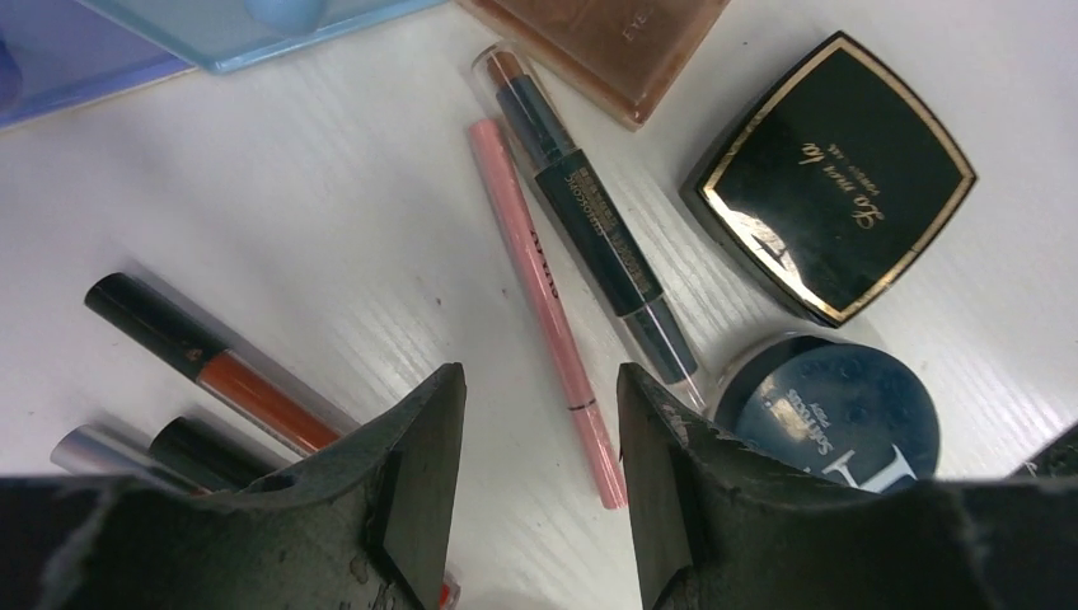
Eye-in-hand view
Quick check: width of the black square compact, in centimetres? Round it.
=> Approximately 7 cm
